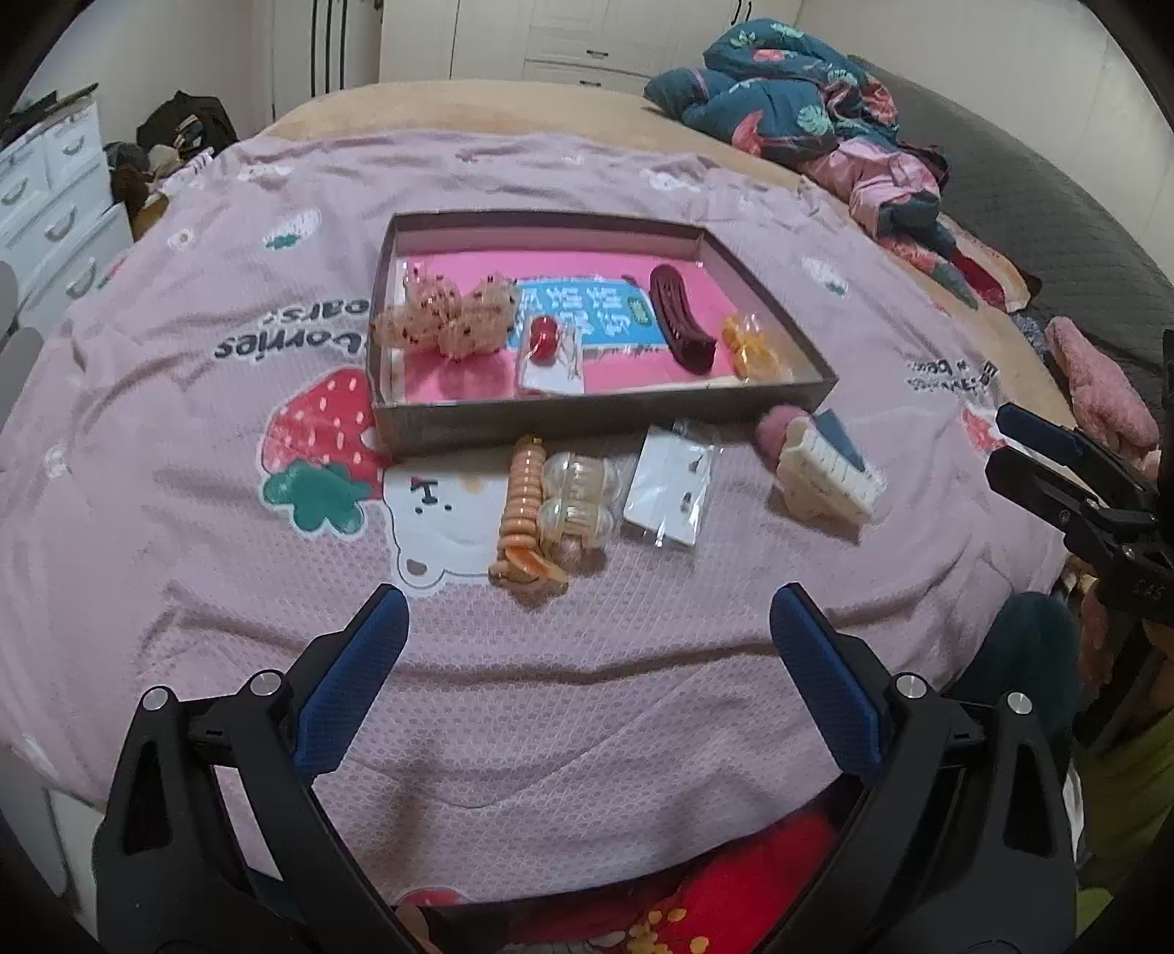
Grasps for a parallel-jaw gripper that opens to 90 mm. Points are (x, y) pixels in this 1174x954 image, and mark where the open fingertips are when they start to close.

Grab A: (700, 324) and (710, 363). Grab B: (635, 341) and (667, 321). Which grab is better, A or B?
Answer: A

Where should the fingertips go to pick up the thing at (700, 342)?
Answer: [[666, 355], [718, 332]]

